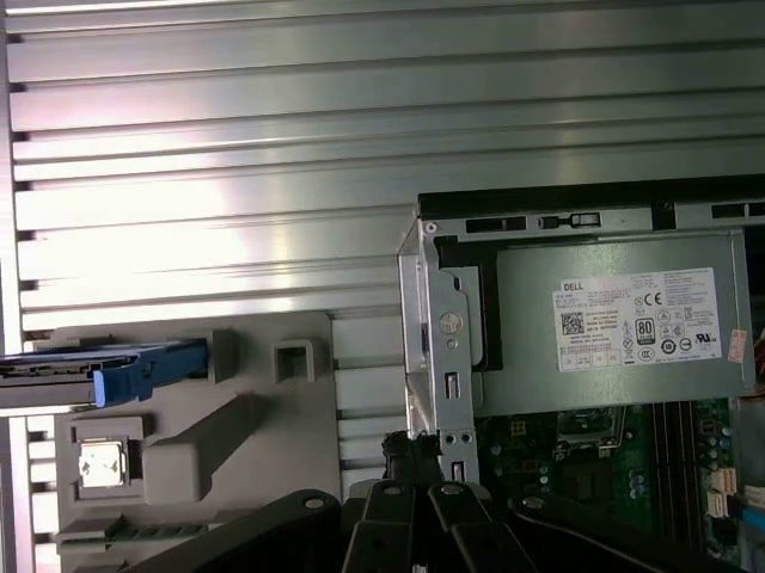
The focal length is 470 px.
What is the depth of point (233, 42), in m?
0.377
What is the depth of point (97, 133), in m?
0.374
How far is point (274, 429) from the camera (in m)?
0.363
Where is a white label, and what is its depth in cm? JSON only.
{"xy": [652, 316], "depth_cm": 21.8}
